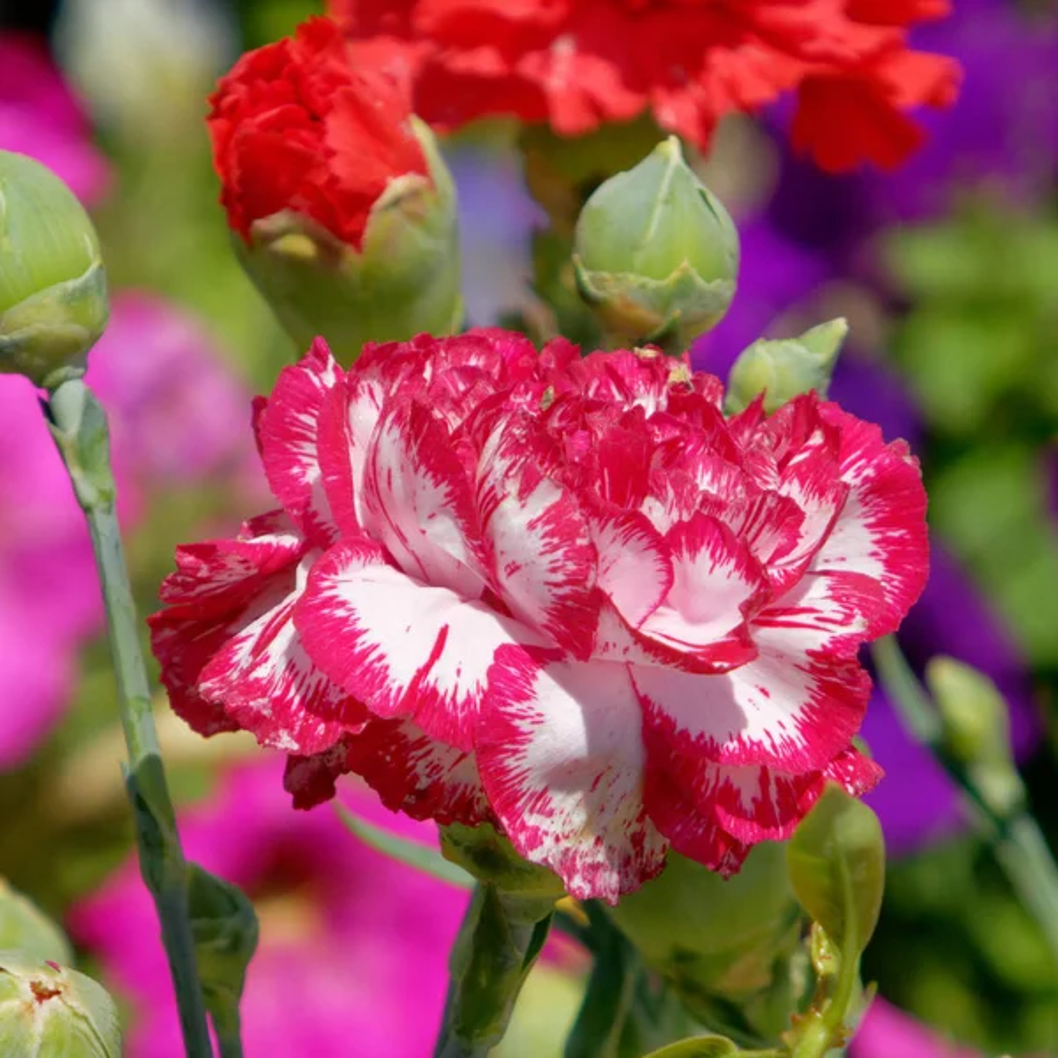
Operator: depth of the red and white carnation
Answer in a sentence.
Robot: I'd say 174 mm.
Operator: Which of the white petal with red edge near x=570, y=771 or the flower bud near x=337, y=196 is the shorter distance from the camera? Answer in a sentence.
Robot: Pretty sure it's the white petal with red edge.
Operator: The spot at x=838, y=157 or the bud on stalk near x=656, y=253, which one's closer? Answer in a sentence.
Robot: The bud on stalk near x=656, y=253 is in front.
Operator: Please report the distance between the lens and the spot at x=789, y=826. Tell me briefly.
Robot: Maybe 179 mm.
Operator: Please tell me the depth of the spot at x=554, y=184 as seen from the camera. Answer in a sentence.
Robot: I'd estimate 262 mm.
Operator: depth from camera for the spot at x=484, y=861
Answer in a sentence.
Robot: Its depth is about 185 mm.
